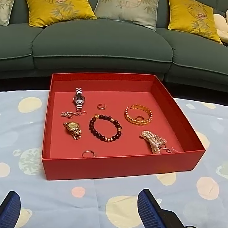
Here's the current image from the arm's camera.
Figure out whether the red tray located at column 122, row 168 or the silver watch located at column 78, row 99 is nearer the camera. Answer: the red tray
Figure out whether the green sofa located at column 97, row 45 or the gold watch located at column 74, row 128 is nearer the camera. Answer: the gold watch
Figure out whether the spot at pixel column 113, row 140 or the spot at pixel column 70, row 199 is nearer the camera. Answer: the spot at pixel column 70, row 199
